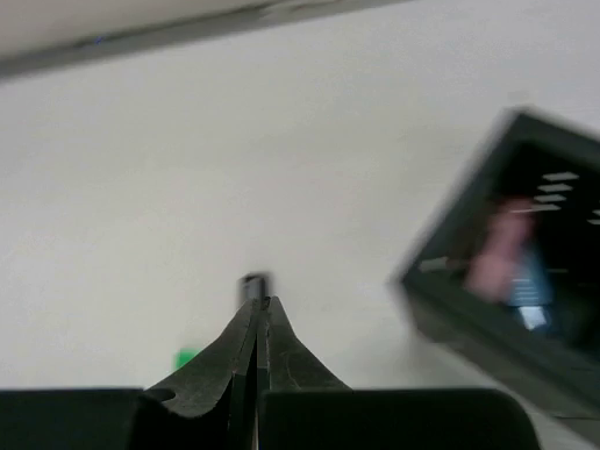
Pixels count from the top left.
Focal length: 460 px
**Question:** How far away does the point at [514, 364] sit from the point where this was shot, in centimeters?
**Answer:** That's 19.1 centimeters.

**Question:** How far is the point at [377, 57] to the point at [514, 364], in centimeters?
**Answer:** Roughly 31.0 centimeters in a straight line.

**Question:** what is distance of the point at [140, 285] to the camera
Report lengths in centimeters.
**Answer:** 40.3 centimeters or so.

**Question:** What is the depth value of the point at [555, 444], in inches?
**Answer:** About 10.8 inches.

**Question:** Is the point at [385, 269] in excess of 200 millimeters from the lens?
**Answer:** yes

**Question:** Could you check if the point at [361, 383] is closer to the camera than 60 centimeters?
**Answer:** yes

